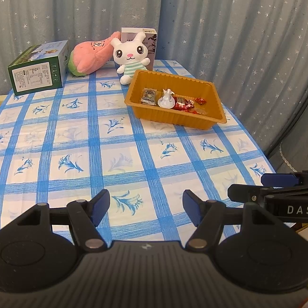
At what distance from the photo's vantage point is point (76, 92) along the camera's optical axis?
0.54 m

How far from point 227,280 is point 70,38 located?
1.02 meters

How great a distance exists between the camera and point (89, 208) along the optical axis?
3.80 inches

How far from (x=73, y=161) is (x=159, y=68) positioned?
59.5 centimetres

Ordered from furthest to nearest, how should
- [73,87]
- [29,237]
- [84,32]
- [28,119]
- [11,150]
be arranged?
[84,32], [73,87], [28,119], [11,150], [29,237]

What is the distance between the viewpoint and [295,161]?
96.5 cm

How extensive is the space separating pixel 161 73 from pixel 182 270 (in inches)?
23.13

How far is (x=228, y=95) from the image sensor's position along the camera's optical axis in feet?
3.38

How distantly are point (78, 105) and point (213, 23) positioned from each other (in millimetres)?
757

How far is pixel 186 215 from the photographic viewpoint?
0.33 m

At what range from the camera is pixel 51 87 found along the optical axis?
0.53 m

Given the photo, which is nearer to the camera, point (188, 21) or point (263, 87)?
point (188, 21)

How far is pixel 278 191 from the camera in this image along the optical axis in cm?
12.3

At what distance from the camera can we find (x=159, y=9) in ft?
2.03

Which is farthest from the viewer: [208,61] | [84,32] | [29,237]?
[208,61]

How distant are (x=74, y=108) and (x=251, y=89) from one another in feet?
3.46

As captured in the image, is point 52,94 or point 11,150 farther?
point 52,94

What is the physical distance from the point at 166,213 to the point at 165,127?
243 millimetres

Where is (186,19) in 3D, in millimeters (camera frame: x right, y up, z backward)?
(170, 663, -683)

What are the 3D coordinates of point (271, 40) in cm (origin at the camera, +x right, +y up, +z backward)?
(70.6, 65.6, -70.3)

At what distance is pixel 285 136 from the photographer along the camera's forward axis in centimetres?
112.9

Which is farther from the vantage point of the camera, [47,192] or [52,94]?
[52,94]

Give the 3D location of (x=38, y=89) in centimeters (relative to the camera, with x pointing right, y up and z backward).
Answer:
(-41.8, 23.4, -51.4)
